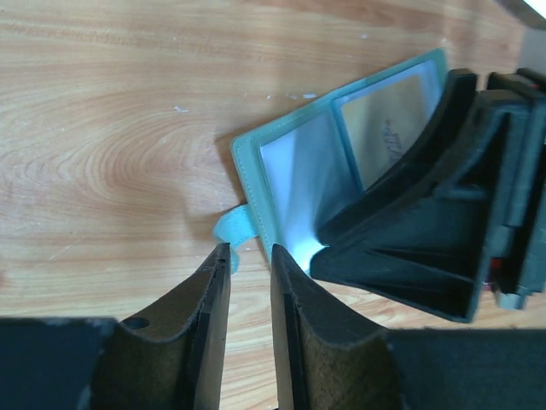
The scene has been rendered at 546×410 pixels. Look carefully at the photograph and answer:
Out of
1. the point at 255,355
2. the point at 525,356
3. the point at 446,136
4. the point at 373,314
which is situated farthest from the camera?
the point at 373,314

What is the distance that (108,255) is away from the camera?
0.191m

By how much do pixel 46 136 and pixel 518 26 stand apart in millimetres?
337

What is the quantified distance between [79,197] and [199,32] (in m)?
0.106

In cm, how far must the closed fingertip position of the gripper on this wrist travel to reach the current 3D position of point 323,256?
6.0

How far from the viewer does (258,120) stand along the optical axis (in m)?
0.215

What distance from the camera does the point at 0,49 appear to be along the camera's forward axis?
0.157 metres

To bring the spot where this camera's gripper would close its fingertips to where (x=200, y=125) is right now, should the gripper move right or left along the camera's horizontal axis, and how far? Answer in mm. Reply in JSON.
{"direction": "left", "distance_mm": 30}

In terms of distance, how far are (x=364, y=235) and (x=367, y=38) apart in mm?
133

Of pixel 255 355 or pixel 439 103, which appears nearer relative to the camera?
pixel 439 103

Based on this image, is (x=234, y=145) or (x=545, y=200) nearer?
(x=545, y=200)

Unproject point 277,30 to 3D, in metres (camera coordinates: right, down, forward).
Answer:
(0.002, -0.099, 0.211)

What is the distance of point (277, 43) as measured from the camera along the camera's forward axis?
8.35 inches

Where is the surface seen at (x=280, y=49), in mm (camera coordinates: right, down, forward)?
(4, -90, 213)

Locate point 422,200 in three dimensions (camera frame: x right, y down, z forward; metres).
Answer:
(0.064, -0.002, 0.161)

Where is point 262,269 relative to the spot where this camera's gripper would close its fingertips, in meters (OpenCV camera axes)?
(0.003, 0.022, 0.083)

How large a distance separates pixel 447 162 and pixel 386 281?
0.069 meters

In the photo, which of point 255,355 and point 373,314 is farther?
point 373,314

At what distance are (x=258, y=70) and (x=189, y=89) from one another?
0.042 metres

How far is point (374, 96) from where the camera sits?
0.235 meters

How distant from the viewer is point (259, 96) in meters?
0.213

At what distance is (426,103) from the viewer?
251 millimetres

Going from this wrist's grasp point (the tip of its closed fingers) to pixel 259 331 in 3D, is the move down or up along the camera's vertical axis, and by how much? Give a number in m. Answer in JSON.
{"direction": "down", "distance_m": 0.064}

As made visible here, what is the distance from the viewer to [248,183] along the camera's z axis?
0.210 meters

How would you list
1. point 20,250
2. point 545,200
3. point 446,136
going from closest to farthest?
1. point 545,200
2. point 20,250
3. point 446,136

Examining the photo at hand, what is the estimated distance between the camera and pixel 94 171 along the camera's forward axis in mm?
181

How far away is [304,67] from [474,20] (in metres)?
0.147
